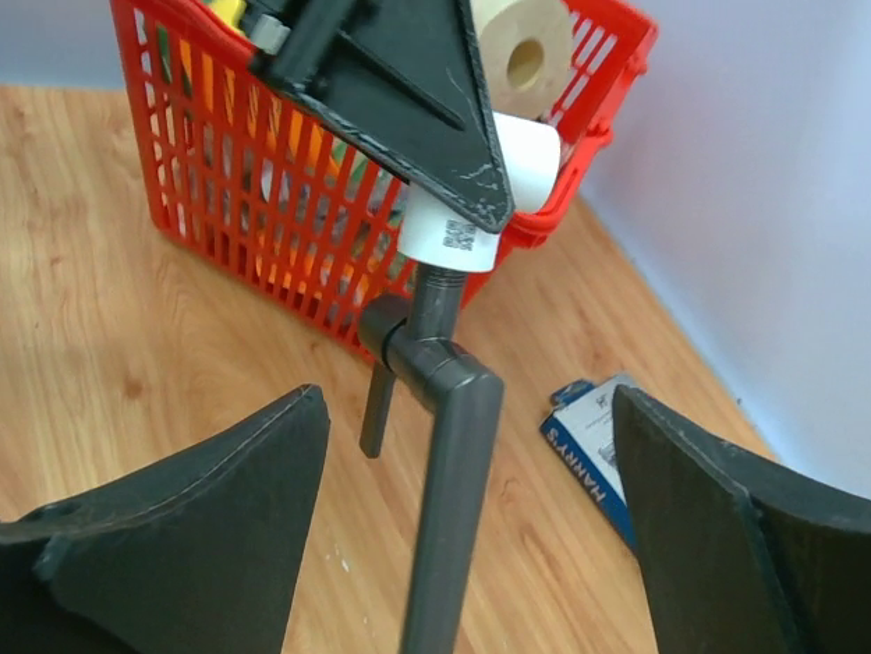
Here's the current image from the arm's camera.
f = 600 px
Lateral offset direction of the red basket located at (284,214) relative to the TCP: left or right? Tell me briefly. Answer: Left for the red basket.
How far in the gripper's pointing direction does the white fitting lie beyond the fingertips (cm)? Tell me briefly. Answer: 7.9 cm more.
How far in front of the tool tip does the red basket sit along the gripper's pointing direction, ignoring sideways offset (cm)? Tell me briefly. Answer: Estimated 24.9 cm.
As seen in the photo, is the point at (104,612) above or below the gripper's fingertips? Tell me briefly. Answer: The point at (104,612) appears below the gripper's fingertips in the photo.
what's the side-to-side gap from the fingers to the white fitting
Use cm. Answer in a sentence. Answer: I'd say 0.6 cm to the left.
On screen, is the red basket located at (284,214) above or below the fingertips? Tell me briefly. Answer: The red basket located at (284,214) appears above the fingertips in the image.
